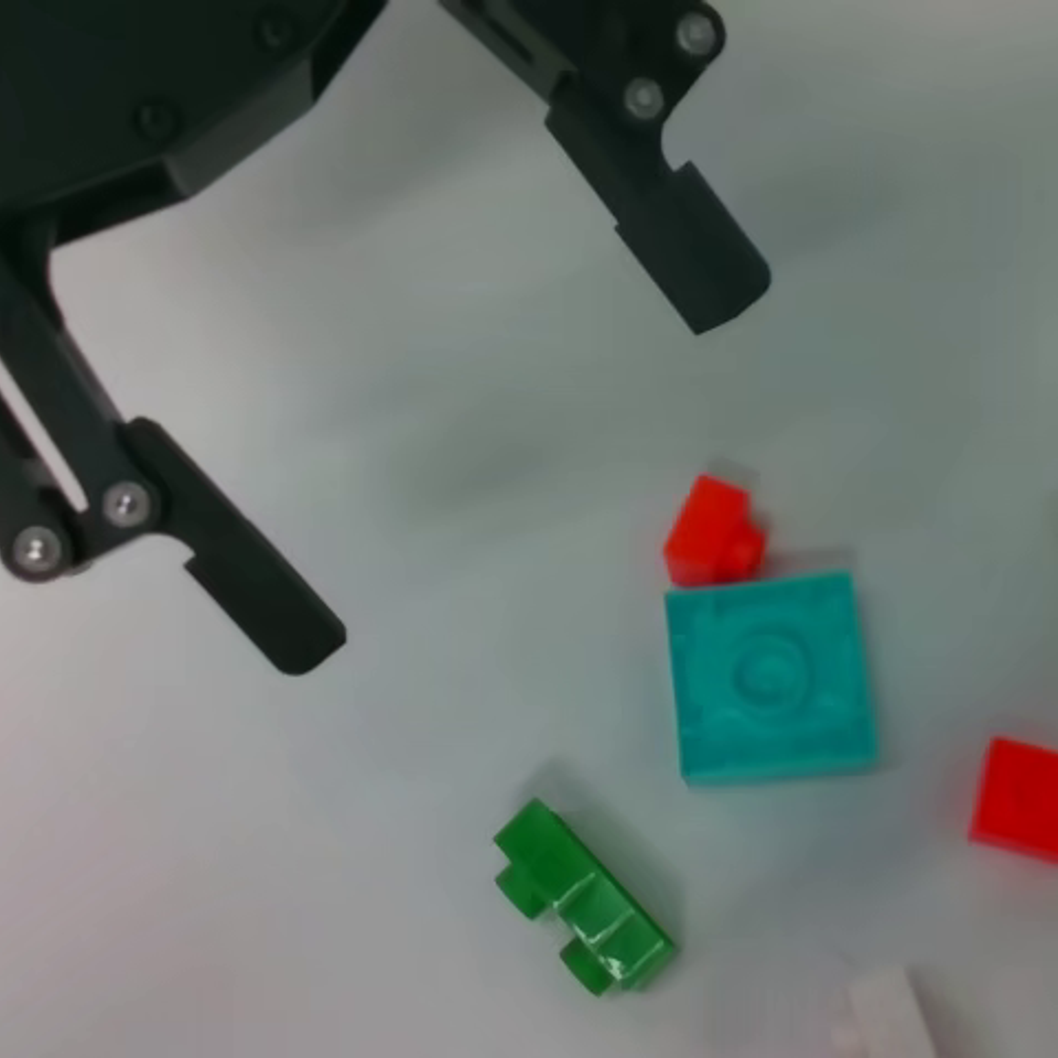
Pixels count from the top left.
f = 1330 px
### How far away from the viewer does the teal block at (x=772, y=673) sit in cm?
21.8

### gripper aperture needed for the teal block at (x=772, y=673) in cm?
3.2

